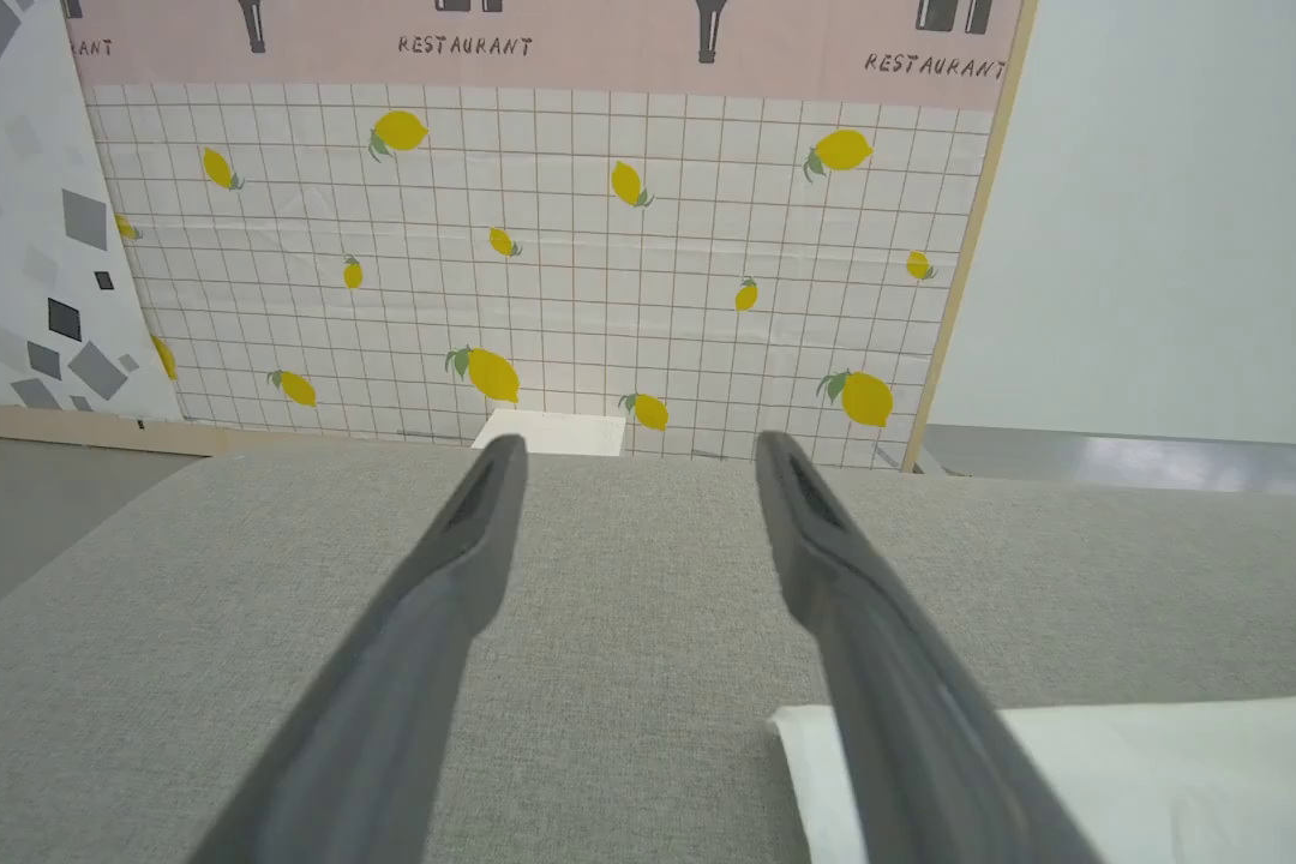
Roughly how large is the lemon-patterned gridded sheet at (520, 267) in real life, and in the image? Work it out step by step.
Actual span ≈ 125.6 cm
Opposite edges: (127, 247), (948, 289)
Apparent span = √((948 - 127)² + (289 - 247)²) = 822 px
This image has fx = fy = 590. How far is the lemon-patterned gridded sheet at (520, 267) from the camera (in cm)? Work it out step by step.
Depth = focal length × actual span / apparent span = 590 × 125.6 / 822 = 90.2 cm
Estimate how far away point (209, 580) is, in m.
0.325
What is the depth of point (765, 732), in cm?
23.8
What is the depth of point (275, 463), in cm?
44.7
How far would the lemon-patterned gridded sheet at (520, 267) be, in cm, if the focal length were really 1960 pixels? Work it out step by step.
Depth = focal length × actual span / apparent span = 1960 × 125.6 / 822 = 299.5 cm
